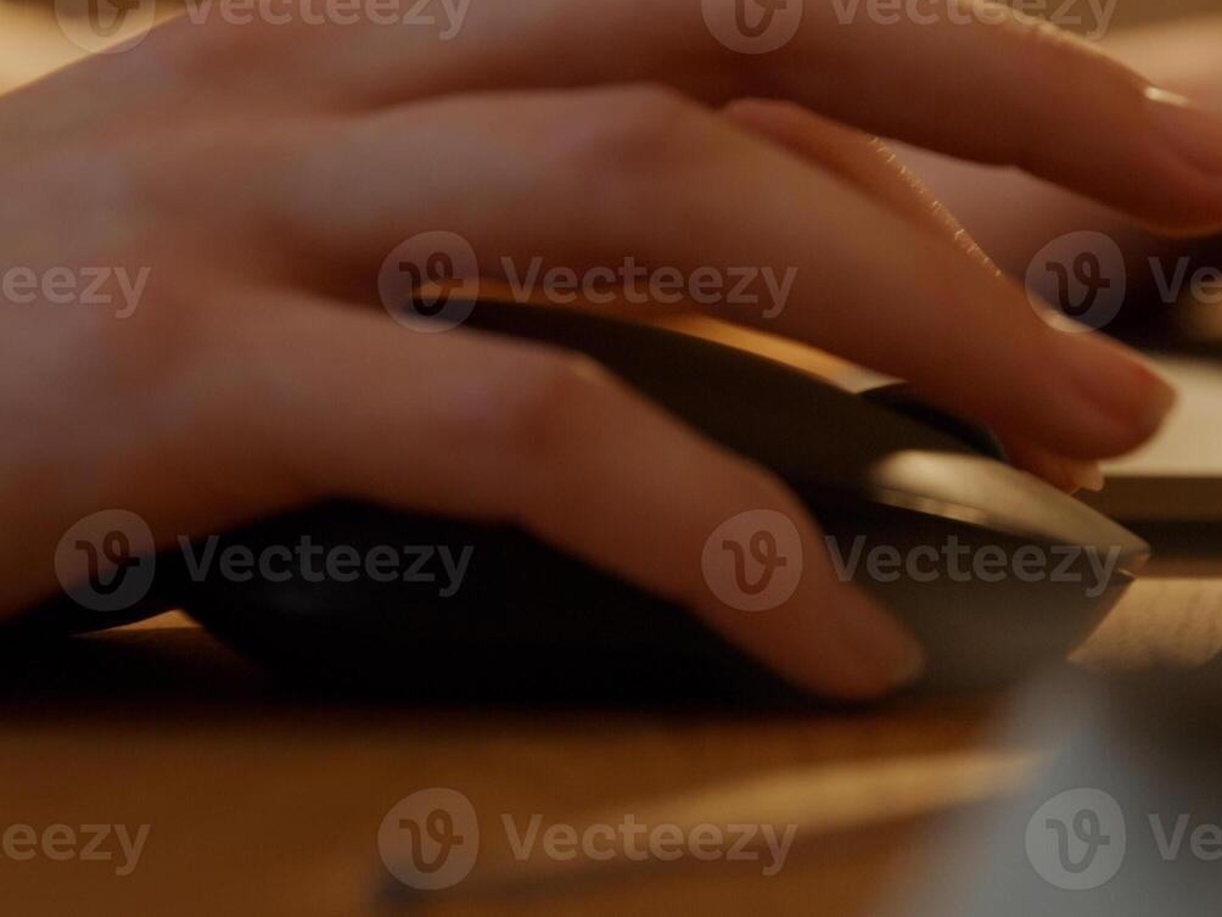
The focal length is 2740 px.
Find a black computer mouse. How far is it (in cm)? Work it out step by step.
Pixel: (642, 631)
Endpoints: (184, 598), (1125, 530)
Span in pixels = sqrt((1125 - 184)^2 + (598 - 530)^2) = 943 px
Real span: about 10.0 cm
Depth = focal length * real span / span in pixels = 2740 * 10.0 / 943 = 29.1 cm
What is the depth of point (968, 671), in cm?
29.2
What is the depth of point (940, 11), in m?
0.313
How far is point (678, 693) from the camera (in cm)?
29.4
